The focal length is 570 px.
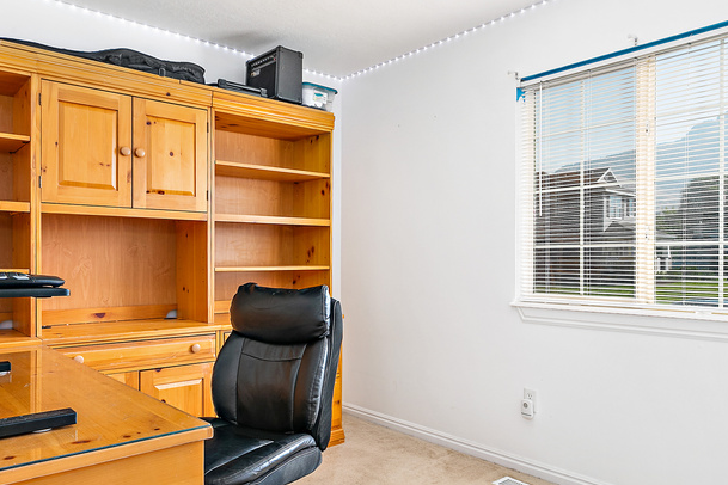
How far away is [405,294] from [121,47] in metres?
2.28

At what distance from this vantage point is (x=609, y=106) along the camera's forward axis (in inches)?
115

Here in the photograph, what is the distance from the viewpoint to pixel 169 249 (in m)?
3.42

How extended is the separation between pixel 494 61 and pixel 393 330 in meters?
1.82

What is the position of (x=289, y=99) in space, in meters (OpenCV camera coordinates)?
(-0.46, -0.87, 3.56)

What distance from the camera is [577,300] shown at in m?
2.97

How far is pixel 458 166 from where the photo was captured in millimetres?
3540

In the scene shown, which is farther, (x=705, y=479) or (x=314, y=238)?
(x=314, y=238)

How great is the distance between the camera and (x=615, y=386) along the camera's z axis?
9.04 ft

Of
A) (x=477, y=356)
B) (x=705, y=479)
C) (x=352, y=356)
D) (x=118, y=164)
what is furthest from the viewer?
(x=352, y=356)

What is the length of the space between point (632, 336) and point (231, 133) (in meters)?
2.66

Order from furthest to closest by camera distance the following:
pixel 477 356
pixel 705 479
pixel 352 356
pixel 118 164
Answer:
pixel 352 356, pixel 477 356, pixel 118 164, pixel 705 479

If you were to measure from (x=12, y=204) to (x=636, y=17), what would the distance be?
3.01 metres

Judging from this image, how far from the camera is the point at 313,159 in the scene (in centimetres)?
388

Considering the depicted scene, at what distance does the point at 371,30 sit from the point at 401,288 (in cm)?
164

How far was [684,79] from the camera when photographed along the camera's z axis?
8.74 feet

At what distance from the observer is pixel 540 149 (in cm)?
320

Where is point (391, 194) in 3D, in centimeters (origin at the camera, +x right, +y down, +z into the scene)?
(19, -33, 398)

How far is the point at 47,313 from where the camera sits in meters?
2.92

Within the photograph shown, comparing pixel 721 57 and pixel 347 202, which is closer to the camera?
pixel 721 57

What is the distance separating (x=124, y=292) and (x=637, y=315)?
2714 mm

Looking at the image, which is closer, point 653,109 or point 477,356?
point 653,109

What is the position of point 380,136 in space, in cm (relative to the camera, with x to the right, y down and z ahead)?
(12, -74, 409)
